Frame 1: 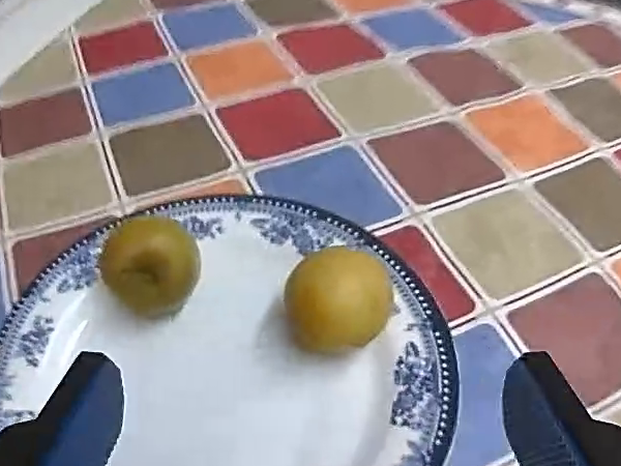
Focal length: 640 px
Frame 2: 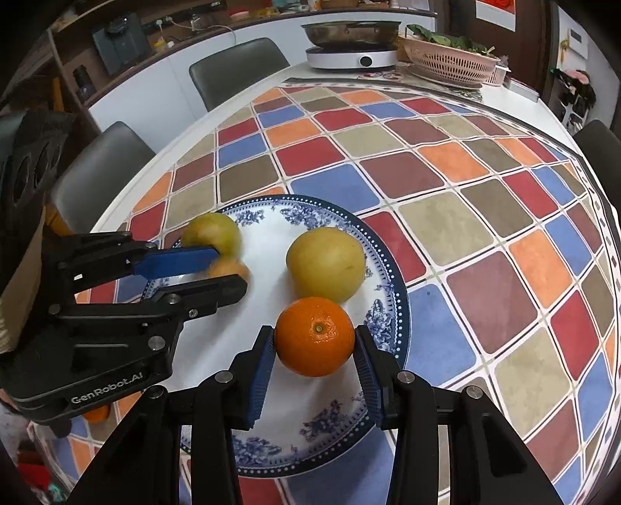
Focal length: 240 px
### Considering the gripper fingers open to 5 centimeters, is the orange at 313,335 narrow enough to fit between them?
yep

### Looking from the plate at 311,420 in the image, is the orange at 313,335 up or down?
up

